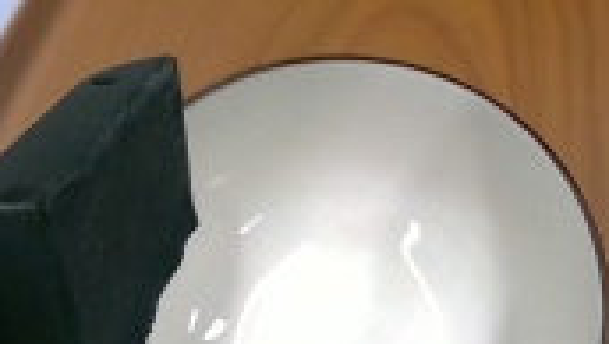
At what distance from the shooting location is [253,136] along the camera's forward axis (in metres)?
0.19

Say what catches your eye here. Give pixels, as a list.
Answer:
- bowl [359,317]

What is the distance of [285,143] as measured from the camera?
0.638 ft

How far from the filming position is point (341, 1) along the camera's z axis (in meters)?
0.28

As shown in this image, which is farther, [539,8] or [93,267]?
[539,8]

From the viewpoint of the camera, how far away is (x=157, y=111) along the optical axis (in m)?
0.10

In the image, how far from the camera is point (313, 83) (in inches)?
7.53

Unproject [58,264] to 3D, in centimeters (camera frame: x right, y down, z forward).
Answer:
(-2.3, 0.9, 7.7)

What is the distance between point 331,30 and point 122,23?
0.07m

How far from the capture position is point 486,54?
267 mm

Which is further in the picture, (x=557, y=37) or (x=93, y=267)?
(x=557, y=37)

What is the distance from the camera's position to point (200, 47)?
27.7 cm

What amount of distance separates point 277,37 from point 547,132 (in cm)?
10.0

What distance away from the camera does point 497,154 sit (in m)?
0.18

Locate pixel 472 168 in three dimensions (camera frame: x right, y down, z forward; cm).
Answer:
(4.1, -0.1, 18.4)

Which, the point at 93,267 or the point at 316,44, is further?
the point at 316,44

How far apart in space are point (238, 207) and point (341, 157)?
28mm
